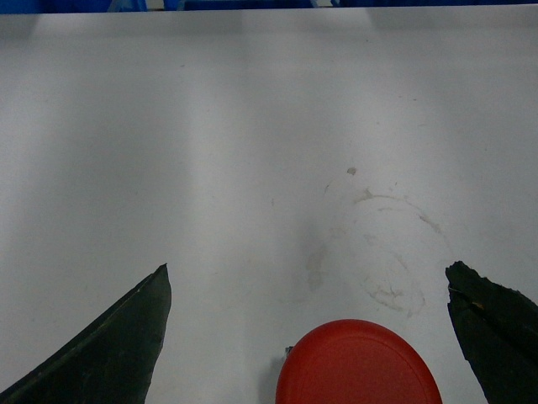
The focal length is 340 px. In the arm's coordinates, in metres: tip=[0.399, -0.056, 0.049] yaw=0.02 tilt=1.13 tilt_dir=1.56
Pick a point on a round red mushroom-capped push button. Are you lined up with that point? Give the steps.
Round red mushroom-capped push button: at (360, 367)
Where the gripper would land, going straight down: (291, 337)
Error right in the picture ≈ 0.011 m
Error up in the picture ≈ -0.023 m
Picture right, in the arm's axes = (cos(yaw), sin(yaw)) = (cos(0.02), sin(0.02)) = (1.000, 0.020)
Picture up, in the arm's axes = (-sin(yaw), cos(yaw)) = (-0.020, 1.000)
Move = error right × picture right + error up × picture up = 0.011 × (1.000, 0.020) + (-0.023) × (-0.020, 1.000) = (0.011, -0.023) m
Target = tip + move = (0.399, -0.056) + (0.011, -0.023) = (0.410, -0.079) m
Length of the move = √(0.011² + (-0.023)²) = 0.025 m
Lined up (within 0.02 m)? 0.025 ≥ 0.02, so no
